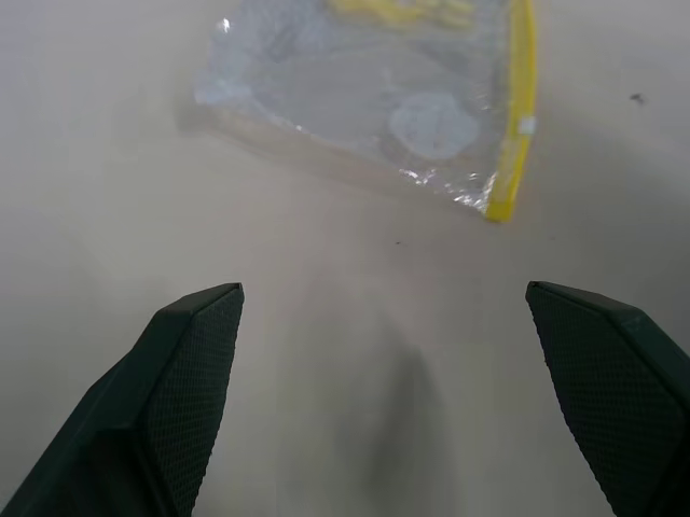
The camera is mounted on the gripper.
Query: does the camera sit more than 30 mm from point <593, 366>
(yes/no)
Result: yes
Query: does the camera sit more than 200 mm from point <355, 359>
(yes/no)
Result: no
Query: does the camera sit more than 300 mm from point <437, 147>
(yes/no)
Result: no
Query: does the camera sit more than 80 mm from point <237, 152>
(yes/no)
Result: yes
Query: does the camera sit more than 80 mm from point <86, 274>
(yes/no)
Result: yes
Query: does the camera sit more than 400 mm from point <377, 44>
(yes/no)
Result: no
